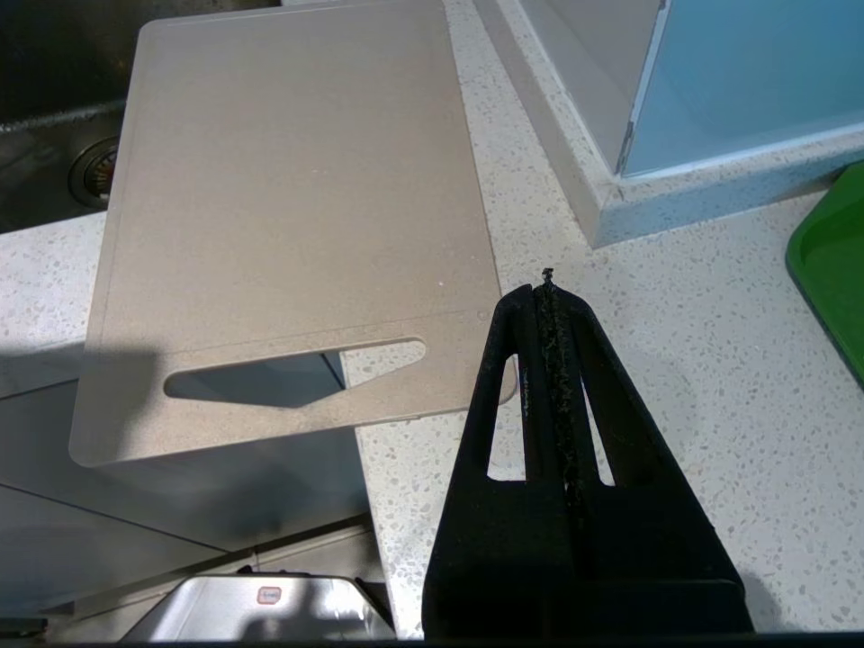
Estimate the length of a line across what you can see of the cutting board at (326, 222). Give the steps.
Physical size ≈ 24.8 cm
Opposite edges: (102, 245), (484, 207)
Size in the image = √((484 − 102)² + (245 − 207)²) = 384 px
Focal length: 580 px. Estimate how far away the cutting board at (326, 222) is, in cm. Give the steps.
Distance from the camera = focal length × physical size / size in the image = 580 × 24.8 / 384 = 37.5 cm
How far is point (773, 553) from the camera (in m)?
0.279
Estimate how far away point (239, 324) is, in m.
0.342
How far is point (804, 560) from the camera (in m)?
0.278
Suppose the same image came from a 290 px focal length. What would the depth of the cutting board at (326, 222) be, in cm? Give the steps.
Distance from the camera = focal length × physical size / size in the image = 290 × 24.8 / 384 = 18.7 cm
